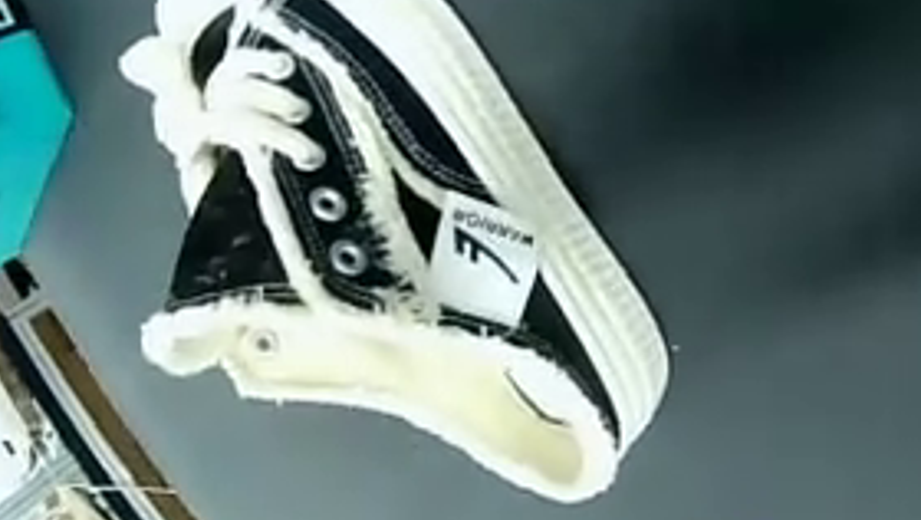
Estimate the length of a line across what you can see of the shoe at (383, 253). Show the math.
Actual size ≈ 14.3 cm
Edge pixels: (334, 402), (460, 24)
Size in the image = √((460 − 334)² + (402 − 24)²) = 398 px
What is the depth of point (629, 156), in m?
0.211
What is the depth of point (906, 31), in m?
0.133
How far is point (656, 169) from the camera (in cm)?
20.8
